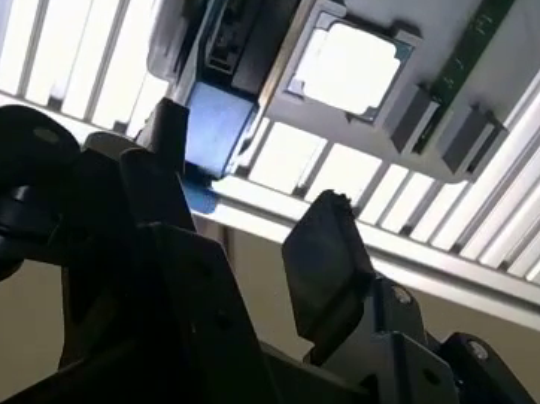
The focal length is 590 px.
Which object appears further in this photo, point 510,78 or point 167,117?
point 510,78

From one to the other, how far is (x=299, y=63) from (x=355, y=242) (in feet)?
0.63

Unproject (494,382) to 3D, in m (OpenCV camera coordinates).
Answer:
(0.040, 0.032, 0.109)

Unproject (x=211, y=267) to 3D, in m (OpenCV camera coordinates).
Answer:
(-0.009, 0.010, 0.092)

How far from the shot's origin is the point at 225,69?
17.1cm

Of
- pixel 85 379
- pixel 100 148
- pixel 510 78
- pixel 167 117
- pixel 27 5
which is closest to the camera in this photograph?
pixel 85 379

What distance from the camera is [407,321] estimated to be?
0.12 m

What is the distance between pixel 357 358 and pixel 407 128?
0.790 ft

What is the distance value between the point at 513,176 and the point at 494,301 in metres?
0.10

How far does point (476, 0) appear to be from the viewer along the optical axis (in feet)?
1.02

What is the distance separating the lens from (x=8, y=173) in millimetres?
91

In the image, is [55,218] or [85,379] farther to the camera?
[55,218]

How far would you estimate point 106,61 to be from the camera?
0.32 metres

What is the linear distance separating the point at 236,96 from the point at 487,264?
298 mm

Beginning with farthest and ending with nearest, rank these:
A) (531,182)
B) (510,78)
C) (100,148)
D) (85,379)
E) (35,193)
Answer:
1. (531,182)
2. (510,78)
3. (100,148)
4. (35,193)
5. (85,379)

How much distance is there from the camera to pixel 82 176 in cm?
10.6

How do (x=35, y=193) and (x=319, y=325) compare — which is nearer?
(x=35, y=193)

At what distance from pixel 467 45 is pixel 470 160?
0.207ft

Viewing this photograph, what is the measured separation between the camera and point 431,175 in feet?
1.20

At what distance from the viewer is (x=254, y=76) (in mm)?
172

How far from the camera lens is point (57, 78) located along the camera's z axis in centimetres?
32.8

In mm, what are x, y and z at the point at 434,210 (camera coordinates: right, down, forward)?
(105, 6, 389)

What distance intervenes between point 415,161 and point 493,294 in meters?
0.14
